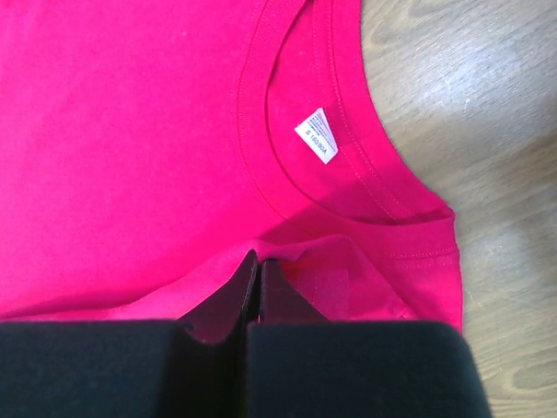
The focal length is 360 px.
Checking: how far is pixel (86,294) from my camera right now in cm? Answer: roughly 33.4cm
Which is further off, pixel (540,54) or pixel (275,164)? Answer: pixel (275,164)
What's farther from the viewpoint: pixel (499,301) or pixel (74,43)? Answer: pixel (74,43)
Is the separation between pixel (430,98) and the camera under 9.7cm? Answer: no
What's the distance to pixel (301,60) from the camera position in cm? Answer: roughly 21.8cm
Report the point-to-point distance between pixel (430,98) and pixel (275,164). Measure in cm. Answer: roughly 9.9cm
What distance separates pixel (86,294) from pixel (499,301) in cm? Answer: roughly 33.4cm
